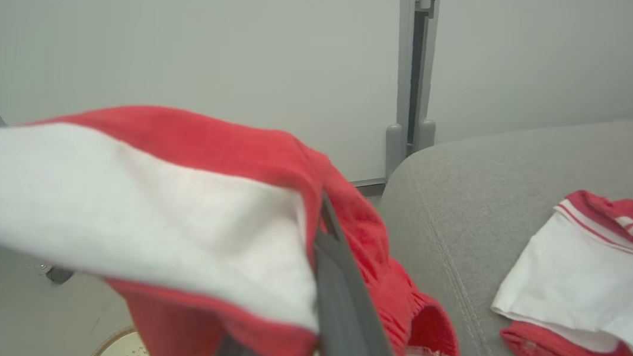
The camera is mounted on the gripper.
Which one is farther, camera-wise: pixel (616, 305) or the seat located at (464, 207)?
The seat located at (464, 207).

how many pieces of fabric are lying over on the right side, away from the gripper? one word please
one

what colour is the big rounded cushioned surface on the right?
grey

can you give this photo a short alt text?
gripper holding a red and white cloth

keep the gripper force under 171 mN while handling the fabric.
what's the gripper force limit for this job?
171 mN

